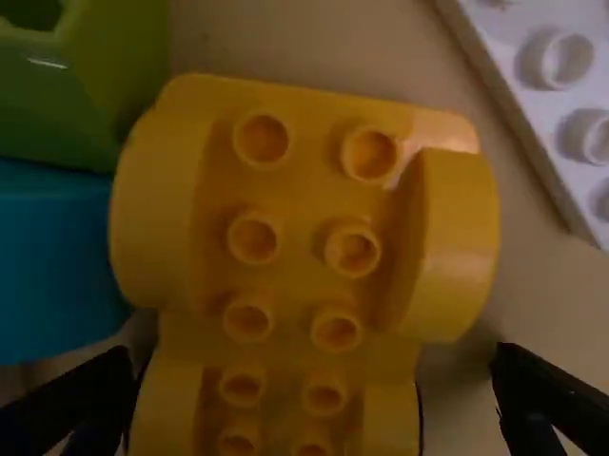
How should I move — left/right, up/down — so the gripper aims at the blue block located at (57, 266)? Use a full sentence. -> Aligning the claw with the blue block located at (57, 266) in the gripper frame takes 43 mm left and 40 mm up.
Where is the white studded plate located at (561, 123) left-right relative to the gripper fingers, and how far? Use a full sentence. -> In the left-right direction, the white studded plate located at (561, 123) is displaced from the claw by 45 mm right.
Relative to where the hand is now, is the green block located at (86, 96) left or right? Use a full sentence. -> Relative to my fingers, the green block located at (86, 96) is on my left.
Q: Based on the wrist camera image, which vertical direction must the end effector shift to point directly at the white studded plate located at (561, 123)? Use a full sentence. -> Going by the hand-eye camera, the hand must shift toward the white studded plate located at (561, 123) up.
